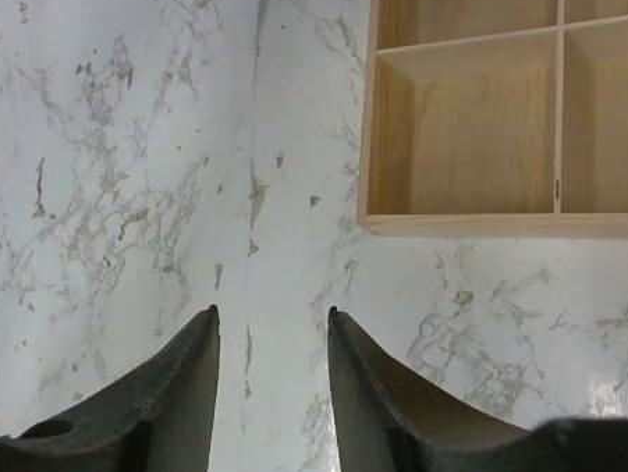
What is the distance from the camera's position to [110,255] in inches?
18.72

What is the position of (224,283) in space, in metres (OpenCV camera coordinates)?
(-0.071, 0.037, 0.427)

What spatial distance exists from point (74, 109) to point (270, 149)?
0.231 meters

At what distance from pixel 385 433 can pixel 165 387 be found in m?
0.039

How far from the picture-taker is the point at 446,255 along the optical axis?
36.6cm

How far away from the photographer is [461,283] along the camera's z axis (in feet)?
1.178

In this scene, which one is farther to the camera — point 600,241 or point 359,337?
point 600,241

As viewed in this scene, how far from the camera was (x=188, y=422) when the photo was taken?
97 millimetres

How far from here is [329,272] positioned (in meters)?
0.395

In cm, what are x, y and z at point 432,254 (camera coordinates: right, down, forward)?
(7.9, 1.2, 36.9)

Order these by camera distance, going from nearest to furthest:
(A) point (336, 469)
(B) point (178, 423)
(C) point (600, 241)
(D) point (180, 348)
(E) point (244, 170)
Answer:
(B) point (178, 423) → (D) point (180, 348) → (C) point (600, 241) → (A) point (336, 469) → (E) point (244, 170)

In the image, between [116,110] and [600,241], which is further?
[116,110]

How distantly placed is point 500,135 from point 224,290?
228mm

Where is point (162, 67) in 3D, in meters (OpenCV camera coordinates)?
(-0.139, -0.154, 0.490)

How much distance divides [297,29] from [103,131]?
207mm

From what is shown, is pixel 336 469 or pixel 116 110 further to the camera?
pixel 116 110

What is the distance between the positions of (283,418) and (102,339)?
185 mm

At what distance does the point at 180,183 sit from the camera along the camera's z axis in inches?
18.09

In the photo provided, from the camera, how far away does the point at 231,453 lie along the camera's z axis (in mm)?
399

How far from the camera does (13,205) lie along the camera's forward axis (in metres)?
0.537

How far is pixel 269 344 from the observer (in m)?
0.403

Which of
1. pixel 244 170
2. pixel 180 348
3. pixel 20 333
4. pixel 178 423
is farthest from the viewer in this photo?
pixel 20 333

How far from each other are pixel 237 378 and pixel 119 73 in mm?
310
